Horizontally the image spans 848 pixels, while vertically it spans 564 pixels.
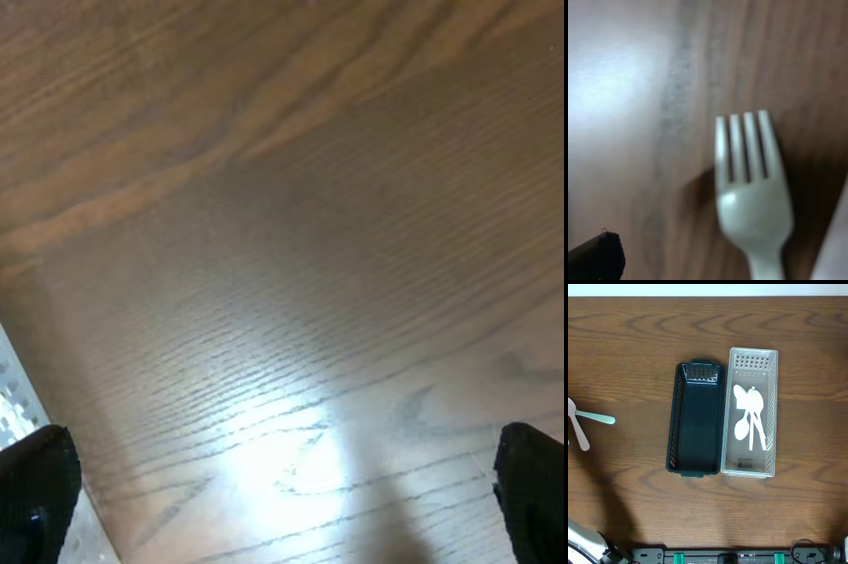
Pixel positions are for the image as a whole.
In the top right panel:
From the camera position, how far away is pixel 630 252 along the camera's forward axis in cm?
13.5

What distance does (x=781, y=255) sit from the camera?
0.12m

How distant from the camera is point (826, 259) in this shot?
11.7 cm

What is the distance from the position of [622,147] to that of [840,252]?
0.10 m

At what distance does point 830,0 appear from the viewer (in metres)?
0.09

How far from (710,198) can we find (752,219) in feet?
0.06

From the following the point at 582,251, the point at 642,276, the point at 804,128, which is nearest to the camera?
the point at 582,251

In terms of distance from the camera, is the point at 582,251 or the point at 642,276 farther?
the point at 642,276

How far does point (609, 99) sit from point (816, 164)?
8.1 centimetres

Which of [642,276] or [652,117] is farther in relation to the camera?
[642,276]

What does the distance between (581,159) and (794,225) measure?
90mm

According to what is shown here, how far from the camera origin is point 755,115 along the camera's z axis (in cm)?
10.6

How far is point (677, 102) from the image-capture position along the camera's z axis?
111 millimetres

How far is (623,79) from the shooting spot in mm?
112

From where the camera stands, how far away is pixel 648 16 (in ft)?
0.34

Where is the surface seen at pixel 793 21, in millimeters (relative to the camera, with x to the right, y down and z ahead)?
(28, -39, 95)

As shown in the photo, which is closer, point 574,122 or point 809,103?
point 809,103

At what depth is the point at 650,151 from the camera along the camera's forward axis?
118mm

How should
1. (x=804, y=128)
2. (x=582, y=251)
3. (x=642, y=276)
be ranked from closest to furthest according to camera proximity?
(x=582, y=251) → (x=804, y=128) → (x=642, y=276)

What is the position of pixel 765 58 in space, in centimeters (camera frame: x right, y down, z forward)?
(2.0, -2.8, 10.0)

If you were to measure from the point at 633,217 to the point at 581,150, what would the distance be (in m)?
0.03

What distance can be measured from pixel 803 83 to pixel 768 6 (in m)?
0.03

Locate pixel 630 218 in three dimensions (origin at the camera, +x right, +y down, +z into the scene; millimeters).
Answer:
(-32, 34, 129)
